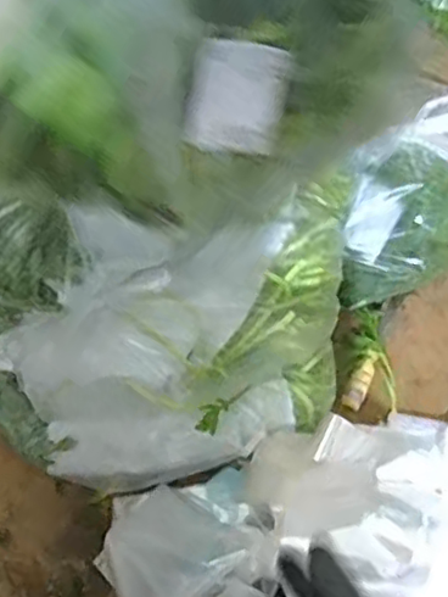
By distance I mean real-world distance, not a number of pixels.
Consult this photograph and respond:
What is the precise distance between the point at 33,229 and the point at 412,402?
1.657 ft

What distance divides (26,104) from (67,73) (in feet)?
0.12

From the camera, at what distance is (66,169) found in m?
0.50

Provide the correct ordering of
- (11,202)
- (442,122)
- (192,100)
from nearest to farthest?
1. (192,100)
2. (11,202)
3. (442,122)

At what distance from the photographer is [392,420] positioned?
0.87 metres

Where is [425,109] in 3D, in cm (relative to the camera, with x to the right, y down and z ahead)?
(24.7, -23.4, 90.2)

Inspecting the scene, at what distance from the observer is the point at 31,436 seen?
29.81 inches

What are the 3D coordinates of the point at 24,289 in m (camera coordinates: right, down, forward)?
(-0.181, -0.008, 0.649)

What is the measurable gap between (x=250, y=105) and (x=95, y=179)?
0.402ft

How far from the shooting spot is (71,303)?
66.8cm

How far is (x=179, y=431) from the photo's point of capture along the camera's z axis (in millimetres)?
749

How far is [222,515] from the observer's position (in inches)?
31.32

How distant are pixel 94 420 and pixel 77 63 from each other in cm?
41.3

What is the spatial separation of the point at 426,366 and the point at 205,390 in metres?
0.32

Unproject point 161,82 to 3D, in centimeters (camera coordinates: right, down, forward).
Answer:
(-3.8, -13.1, 43.0)

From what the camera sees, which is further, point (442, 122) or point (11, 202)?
point (442, 122)

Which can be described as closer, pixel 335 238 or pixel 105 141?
pixel 105 141

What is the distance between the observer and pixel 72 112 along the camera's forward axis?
0.46 meters

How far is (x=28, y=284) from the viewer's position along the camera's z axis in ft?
2.12

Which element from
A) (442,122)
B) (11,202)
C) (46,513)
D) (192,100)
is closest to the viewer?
(192,100)

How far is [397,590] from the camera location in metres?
0.71

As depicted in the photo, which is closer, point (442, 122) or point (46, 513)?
point (46, 513)

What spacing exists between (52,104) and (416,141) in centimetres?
54.5
